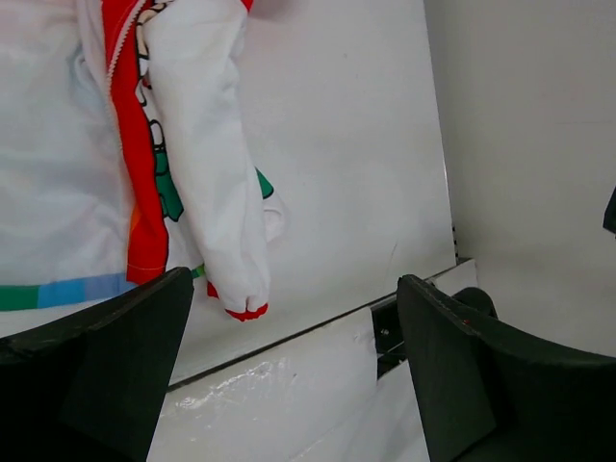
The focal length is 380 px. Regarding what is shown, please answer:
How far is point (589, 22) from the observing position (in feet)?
2.156

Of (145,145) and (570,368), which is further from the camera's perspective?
(145,145)

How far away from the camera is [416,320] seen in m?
0.122

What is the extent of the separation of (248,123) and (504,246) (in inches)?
25.04

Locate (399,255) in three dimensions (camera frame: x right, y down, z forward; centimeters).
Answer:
(16.3, 3.7, 67.3)

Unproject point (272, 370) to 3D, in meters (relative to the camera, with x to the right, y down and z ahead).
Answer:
(-0.043, 0.167, 0.465)

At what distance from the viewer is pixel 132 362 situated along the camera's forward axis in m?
0.101

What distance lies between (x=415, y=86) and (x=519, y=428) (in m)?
0.770

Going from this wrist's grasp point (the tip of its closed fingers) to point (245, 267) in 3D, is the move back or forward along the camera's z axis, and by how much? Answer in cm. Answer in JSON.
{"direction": "forward", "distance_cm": 20.3}

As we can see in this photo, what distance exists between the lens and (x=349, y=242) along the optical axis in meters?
0.582

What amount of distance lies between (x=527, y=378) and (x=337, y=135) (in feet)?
1.777

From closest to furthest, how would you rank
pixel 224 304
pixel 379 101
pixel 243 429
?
1. pixel 224 304
2. pixel 243 429
3. pixel 379 101

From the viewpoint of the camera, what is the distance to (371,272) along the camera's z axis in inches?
24.18

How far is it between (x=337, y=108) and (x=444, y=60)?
1.421 feet

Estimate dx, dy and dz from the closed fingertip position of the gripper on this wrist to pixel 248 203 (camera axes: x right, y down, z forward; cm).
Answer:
(-5.0, -4.6, 20.7)

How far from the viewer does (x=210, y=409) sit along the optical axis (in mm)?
406

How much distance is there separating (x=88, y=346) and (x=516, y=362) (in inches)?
3.34

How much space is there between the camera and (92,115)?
0.343 m

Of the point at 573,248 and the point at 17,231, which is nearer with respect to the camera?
the point at 17,231

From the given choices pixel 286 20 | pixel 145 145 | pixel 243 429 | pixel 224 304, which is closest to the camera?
pixel 145 145

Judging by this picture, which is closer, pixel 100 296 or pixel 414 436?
pixel 100 296

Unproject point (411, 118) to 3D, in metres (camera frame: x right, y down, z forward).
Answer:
(0.198, -0.222, 0.722)

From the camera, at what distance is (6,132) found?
0.981 ft

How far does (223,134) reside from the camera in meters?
0.318

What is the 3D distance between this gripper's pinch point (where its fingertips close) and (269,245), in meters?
0.328

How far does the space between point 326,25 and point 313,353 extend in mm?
483

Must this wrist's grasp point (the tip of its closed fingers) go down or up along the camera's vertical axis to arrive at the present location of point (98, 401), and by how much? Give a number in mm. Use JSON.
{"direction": "down", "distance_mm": 21}
